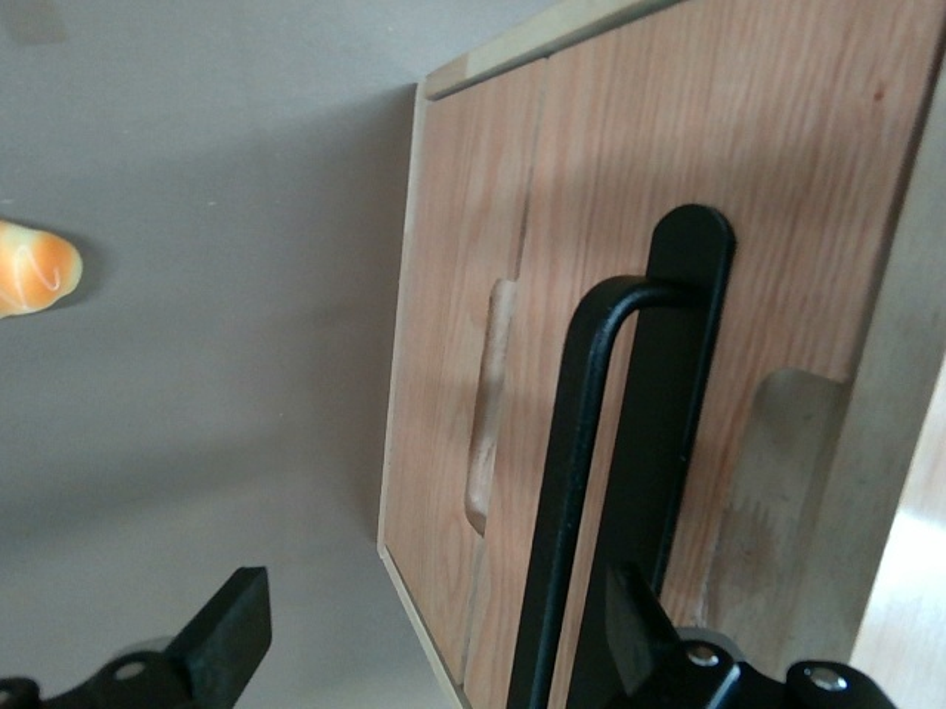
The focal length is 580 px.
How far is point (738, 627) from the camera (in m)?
0.142
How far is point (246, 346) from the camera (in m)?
0.365
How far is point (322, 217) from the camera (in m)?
0.364
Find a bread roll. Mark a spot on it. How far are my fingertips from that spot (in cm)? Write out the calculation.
Where the fingertips would meet: at (435, 546), depth ≈ 16.3 cm
Bread roll: at (40, 266), depth ≈ 28.9 cm
Forward = object depth - fingertip depth = 28.9 - 16.3 = 12.6 cm
Right of the fingertips ≈ -21.0 cm
Down from the fingertips ≈ -10.1 cm
Total distance = √(forward² + right² + down²) = √(12.6² + (-21.0)² + (-10.1)²) = 26.5 cm
